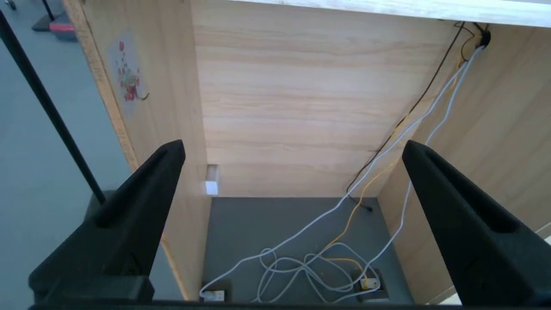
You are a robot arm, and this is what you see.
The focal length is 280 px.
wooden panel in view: Yes.
